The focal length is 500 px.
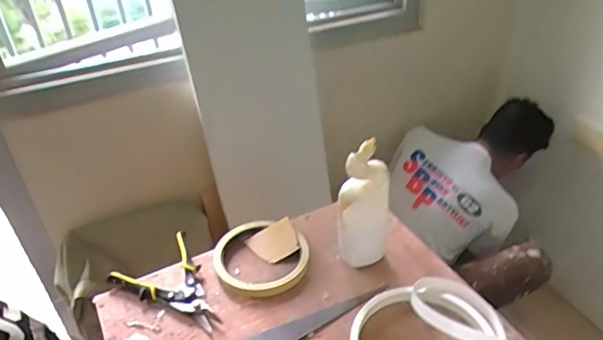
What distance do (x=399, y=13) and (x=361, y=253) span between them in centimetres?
82.5

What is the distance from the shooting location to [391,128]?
165.3 centimetres

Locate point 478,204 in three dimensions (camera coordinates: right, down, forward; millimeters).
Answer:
(506, 98, 1432)

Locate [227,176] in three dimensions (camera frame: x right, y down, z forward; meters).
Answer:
(-0.188, 0.015, 1.268)

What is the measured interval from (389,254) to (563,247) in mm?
969

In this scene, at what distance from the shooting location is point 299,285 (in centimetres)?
91.6

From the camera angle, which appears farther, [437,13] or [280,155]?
[437,13]

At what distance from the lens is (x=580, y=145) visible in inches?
58.73

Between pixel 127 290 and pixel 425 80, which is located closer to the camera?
pixel 127 290

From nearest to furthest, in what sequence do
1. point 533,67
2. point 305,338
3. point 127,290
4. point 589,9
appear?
point 305,338, point 127,290, point 589,9, point 533,67

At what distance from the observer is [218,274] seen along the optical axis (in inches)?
36.63

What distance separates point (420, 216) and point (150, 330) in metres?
0.86

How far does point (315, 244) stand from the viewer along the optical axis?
99.5 cm

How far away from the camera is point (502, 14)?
1.47 meters

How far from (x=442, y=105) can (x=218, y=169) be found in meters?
0.80

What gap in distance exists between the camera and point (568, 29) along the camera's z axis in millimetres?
1435

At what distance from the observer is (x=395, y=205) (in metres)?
1.51

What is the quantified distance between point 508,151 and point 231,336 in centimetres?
101.9

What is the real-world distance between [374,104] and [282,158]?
1.522ft

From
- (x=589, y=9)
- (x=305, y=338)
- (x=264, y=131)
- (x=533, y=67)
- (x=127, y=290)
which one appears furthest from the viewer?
(x=533, y=67)

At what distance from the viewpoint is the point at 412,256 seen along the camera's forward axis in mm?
955

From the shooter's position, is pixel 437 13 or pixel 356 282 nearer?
pixel 356 282

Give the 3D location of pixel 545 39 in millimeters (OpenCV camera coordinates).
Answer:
(720, -384, 1475)
